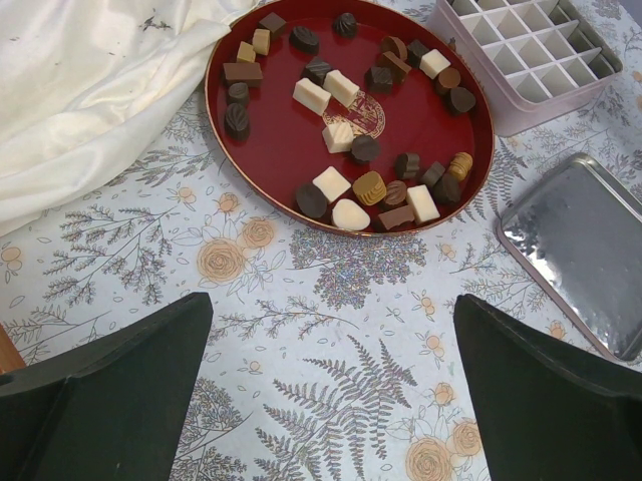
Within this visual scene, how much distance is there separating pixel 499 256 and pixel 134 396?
0.398 meters

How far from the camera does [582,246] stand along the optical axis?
1.473 feet

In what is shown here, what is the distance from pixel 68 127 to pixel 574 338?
484 millimetres

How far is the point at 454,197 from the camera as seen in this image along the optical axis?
1.363ft

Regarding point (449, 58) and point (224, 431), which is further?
point (449, 58)

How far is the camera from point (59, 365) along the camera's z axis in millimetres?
86

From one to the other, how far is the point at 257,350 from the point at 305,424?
68 mm

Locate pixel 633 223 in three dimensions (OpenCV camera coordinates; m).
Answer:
(0.360, -0.019, 0.477)

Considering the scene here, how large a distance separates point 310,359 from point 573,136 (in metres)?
0.427

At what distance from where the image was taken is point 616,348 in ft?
1.337

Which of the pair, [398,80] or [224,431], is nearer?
[224,431]

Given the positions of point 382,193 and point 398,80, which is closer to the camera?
point 382,193

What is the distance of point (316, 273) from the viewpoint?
38.1cm

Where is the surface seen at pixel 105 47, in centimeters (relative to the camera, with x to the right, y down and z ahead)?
(-19.4, -17.4, 39.7)

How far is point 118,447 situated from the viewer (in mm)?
89

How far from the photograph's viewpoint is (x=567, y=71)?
0.513 meters

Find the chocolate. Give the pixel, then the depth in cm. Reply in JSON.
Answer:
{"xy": [331, 184], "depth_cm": 39.6}

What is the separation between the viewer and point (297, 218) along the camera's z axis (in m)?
0.381
